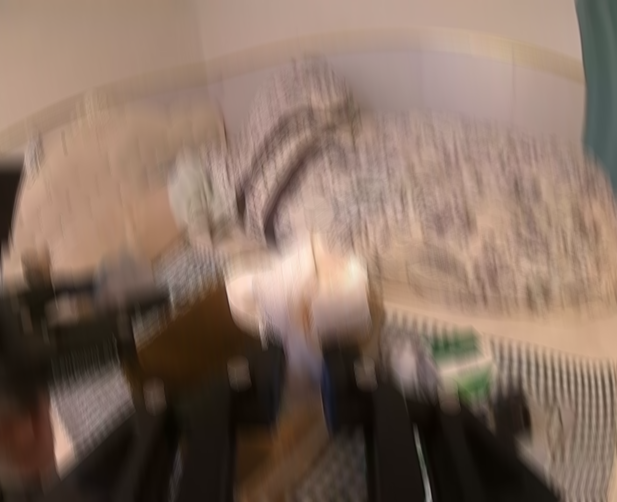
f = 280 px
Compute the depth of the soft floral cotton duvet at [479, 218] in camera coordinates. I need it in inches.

about 18.1 in

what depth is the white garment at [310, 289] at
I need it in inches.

about 4.0 in

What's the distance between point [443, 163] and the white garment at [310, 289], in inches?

about 23.2 in

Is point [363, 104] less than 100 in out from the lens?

yes

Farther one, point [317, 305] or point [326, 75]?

point [326, 75]

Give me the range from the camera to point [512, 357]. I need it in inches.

about 13.6 in

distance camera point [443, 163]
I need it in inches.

about 21.9 in

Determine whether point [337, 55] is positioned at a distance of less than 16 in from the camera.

no

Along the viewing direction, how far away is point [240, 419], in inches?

about 2.6 in

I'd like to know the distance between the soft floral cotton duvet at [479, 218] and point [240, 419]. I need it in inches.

about 21.3 in

